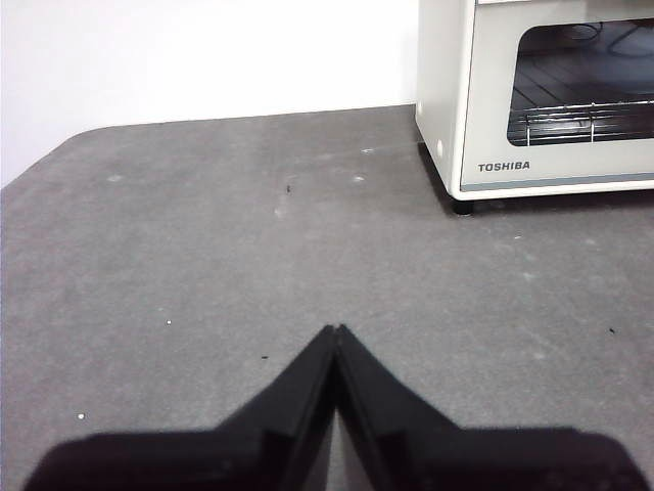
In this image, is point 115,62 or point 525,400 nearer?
point 525,400

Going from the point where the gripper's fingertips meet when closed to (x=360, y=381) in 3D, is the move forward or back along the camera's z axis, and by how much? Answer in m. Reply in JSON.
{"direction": "back", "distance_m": 0.037}

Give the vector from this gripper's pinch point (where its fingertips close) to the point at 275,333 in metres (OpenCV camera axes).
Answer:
(-0.039, 0.031, 0.171)

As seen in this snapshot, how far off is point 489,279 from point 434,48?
225mm

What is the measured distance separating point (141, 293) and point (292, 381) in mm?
289

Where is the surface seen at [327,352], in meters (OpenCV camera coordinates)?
(-0.002, 0.025, 0.110)

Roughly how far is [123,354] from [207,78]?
515 millimetres

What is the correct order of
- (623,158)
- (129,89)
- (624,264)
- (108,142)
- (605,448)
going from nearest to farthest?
(605,448)
(624,264)
(623,158)
(108,142)
(129,89)

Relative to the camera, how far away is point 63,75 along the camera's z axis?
0.690 meters

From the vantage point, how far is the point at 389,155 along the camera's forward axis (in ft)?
1.798

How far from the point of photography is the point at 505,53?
0.326 meters

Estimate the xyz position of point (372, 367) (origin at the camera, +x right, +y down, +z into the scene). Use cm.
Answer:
(0.8, 2.7, 10.2)

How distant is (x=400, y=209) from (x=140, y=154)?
0.365m

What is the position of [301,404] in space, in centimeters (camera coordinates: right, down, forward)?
(-0.6, 3.0, 8.7)

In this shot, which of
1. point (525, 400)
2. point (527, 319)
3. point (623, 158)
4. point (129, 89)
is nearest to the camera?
point (525, 400)

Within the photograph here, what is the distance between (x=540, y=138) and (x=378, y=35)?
15.31 inches

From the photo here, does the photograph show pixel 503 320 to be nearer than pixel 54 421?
No

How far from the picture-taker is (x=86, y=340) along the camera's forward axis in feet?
1.019

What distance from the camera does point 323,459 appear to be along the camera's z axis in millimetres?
104

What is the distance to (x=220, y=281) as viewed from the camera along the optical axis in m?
0.357

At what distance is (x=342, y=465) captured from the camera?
0.223 meters

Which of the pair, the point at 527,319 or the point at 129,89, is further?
the point at 129,89

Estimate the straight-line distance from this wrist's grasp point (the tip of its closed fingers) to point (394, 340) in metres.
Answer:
0.167

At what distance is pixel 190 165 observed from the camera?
0.562m

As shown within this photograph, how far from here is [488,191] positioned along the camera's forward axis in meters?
0.387

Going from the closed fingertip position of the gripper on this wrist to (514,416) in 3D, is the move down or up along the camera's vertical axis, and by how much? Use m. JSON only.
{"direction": "down", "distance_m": 0.061}

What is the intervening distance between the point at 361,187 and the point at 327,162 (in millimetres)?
81
